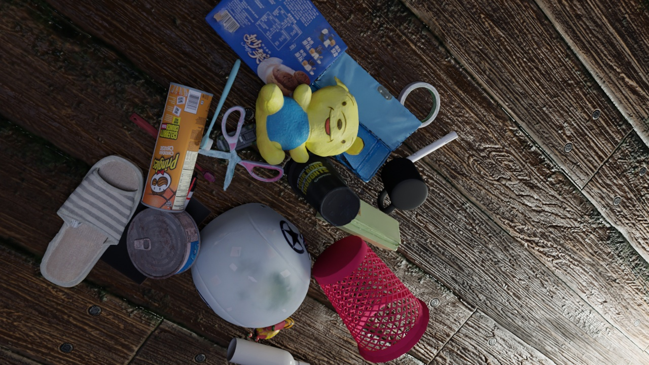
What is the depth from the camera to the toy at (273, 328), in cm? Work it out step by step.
Opposite edges: (247, 337), (294, 322)
Actual span across the view ≈ 10.9 cm
Span in pixels = √((294 − 247)² + (337 − 322)²) = 49 px
Focal length ≈ 470 px
Depth = focal length × actual span ÷ span in pixels = 470 × 10.9 ÷ 49 = 104.6 cm
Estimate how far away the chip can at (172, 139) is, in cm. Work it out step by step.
Opposite edges: (193, 88), (161, 210)
Actual span across the view ≈ 22.3 cm
Span in pixels = √((193 − 161)² + (210 − 88)²) = 126 px
Depth = focal length × actual span ÷ span in pixels = 470 × 22.3 ÷ 126 = 83.2 cm
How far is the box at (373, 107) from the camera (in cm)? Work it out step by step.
Opposite edges: (312, 83), (390, 154)
Actual span across the view ≈ 20.9 cm
Span in pixels = √((390 − 312)² + (154 − 83)²) = 105 px
Depth = focal length × actual span ÷ span in pixels = 470 × 20.9 ÷ 105 = 93.6 cm
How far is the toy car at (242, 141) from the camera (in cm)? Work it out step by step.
Opposite edges: (217, 147), (255, 131)
Actual span across the view ≈ 7.9 cm
Span in pixels = √((255 − 217)² + (147 − 131)²) = 41 px
Depth = focal length × actual span ÷ span in pixels = 470 × 7.9 ÷ 41 = 90.6 cm
